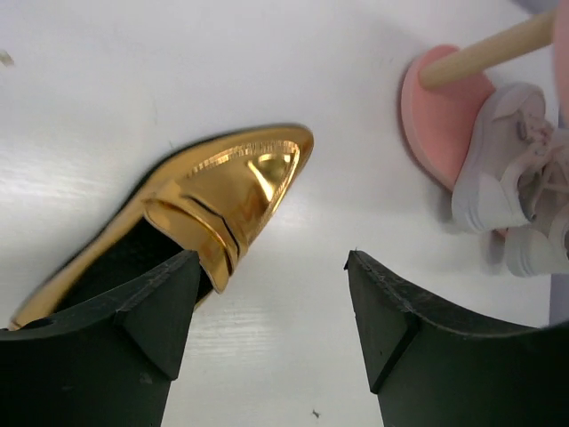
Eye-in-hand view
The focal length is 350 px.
If the white sneaker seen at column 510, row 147 were shoved to the left across the picture, would it head toward the middle or the edge? Answer: the middle
Would moving the gripper rightward in the image take it from the white sneaker toward the shiny gold pointed shoe? Answer: no
